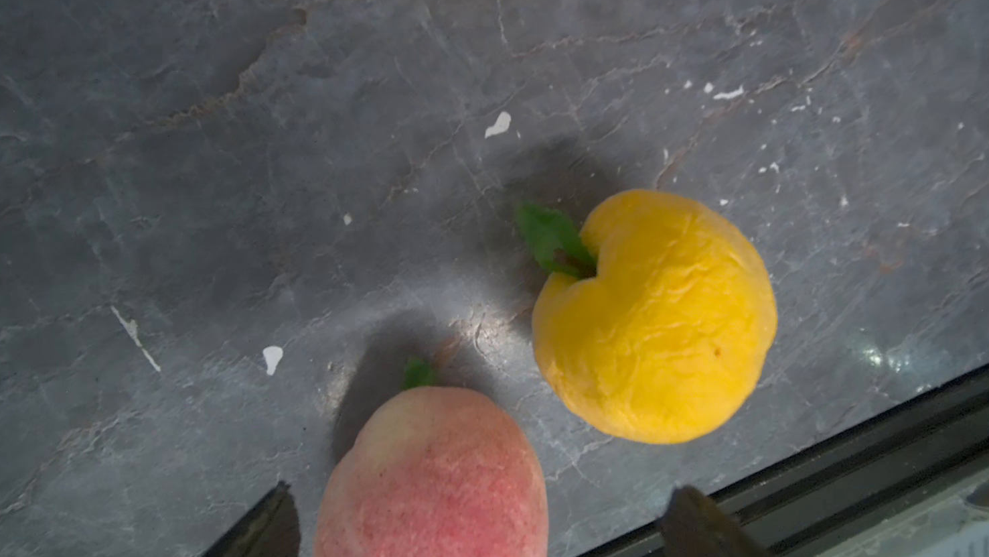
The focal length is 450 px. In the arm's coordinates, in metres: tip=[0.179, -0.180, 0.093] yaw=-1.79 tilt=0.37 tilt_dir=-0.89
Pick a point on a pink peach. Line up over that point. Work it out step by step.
Pink peach: at (432, 517)
Going straight down, the gripper lands at: (427, 346)
Error right in the picture ~ -0.007 m
Error up in the picture ~ -0.022 m
Picture right, in the arm's axes = (cos(yaw), sin(yaw)) = (cos(-1.79), sin(-1.79)) = (-0.217, -0.976)
Picture up, in the arm's axes = (-sin(yaw), cos(yaw)) = (0.976, -0.217)
Move = error right * picture right + error up * picture up = -0.007 * (-0.217, -0.976) + (-0.022) * (0.976, -0.217) = (-0.020, 0.012) m
Goal = tip + move = (0.179, -0.180) + (-0.020, 0.012) = (0.159, -0.168) m
Length of the move = sqrt((-0.020)**2 + 0.012**2) = 0.023 m
Lined up before moving (within 0.02 m)? 0.023 >= 0.02, so no
